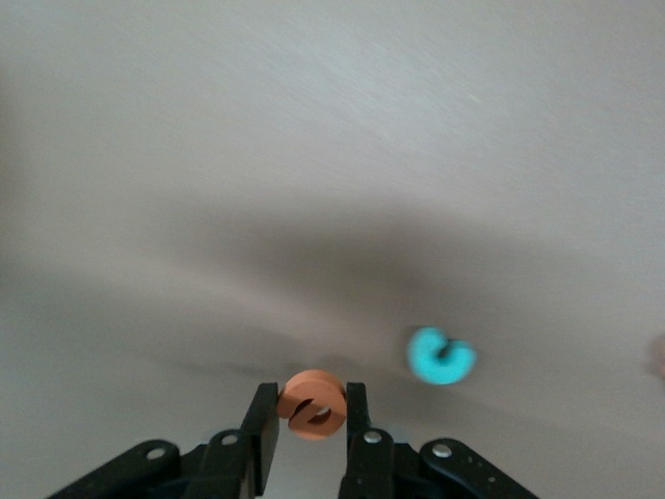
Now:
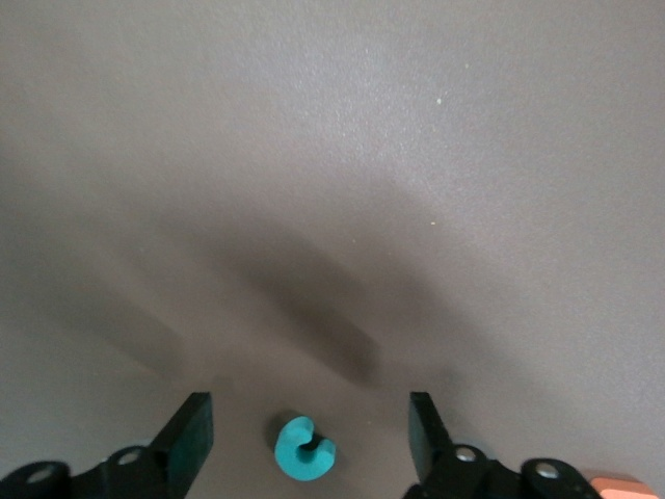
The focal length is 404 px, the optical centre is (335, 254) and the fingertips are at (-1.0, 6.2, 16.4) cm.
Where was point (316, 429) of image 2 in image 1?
[446, 335]
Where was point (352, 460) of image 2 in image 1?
[490, 351]
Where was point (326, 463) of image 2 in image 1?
[467, 359]
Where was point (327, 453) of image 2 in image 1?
[465, 350]
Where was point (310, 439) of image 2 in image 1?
[442, 344]
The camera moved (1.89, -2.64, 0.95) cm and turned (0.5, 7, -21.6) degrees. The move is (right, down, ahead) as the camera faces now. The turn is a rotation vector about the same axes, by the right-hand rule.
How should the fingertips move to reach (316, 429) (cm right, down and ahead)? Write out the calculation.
Same point in image 1: (446, 335)
Lens distortion: small
Corrected for the turn = (446, 335) rotated by (-0.5, -7, 21.6) degrees = (359, 362)
Parallax in y = 362 - 429 = -67 px
Pixels from centre = 362 - 254 = 108 px
Depth = (focal length * move down - pixels from centre * move ahead) / parallax = (404 * (-2.64) - 108 * 0.95) / (-67) = (-1066.56 - 102.6) / (-67) = -1169.16 / (-67) = 17.5 cm
Right of the camera = (x - centre x) * depth / focal length = (316 - 335) * 17.5 / 404 = -0.8 cm
Down from the camera = (y - centre y) * depth / focal length = (429 - 254) * 17.5 / 404 = 7.6 cm
Offset = (right, down, depth) - fingertips = (-0.8, 7.6, 17.5) - (-1.0, 6.2, 16.4) = (0.2, 1.4, 1.1) cm
If I closed now, would that point be between the fingertips? maybe
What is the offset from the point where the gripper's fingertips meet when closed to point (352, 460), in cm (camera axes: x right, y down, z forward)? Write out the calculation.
Same point in image 1: (490, 351)
Lens distortion: small
Corrected for the turn = (490, 351) rotated by (-0.5, -7, 21.6) degrees = (392, 391)
Parallax in y = 391 - 460 = -69 px
Pixels from centre = 391 - 254 = 137 px
Depth = (focal length * move down - pixels from centre * move ahead) / parallax = (404 * (-2.64) - 137 * 0.95) / (-69) = (-1066.56 - 130.15) / (-69) = -1196.71 / (-69) = 17.3 cm
Right of the camera = (x - centre x) * depth / focal length = (352 - 335) * 17.3 / 404 = 0.7 cm
Down from the camera = (y - centre y) * depth / focal length = (460 - 254) * 17.3 / 404 = 8.8 cm
Offset = (right, down, depth) - fingertips = (0.7, 8.8, 17.3) - (-1.0, 6.2, 16.4) = (1.7, 2.6, 0.9) cm
If I closed now, would that point be between the fingertips? no
